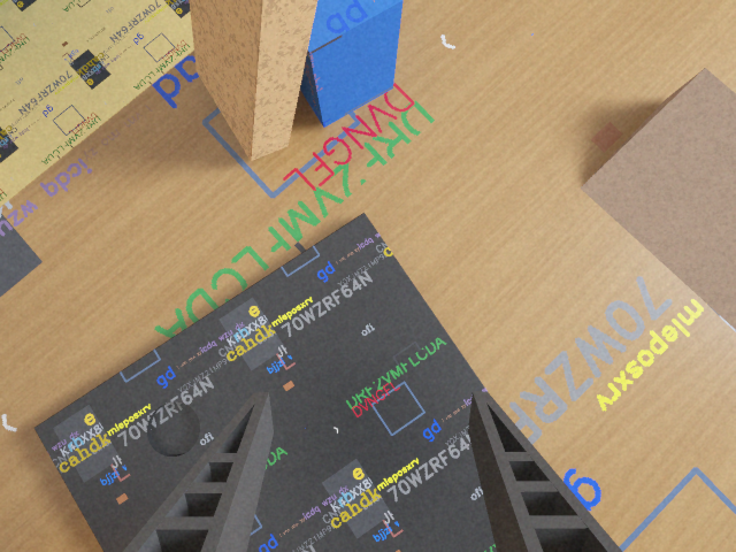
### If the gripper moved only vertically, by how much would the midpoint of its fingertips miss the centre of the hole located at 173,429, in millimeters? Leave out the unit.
98

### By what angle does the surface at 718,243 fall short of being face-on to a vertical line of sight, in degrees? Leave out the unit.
22

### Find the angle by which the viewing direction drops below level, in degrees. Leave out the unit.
82

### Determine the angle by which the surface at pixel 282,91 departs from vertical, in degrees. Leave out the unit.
0

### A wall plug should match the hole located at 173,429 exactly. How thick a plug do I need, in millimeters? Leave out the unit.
26

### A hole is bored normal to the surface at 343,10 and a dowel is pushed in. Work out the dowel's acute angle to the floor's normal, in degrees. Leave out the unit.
0

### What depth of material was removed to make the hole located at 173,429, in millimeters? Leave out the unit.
4

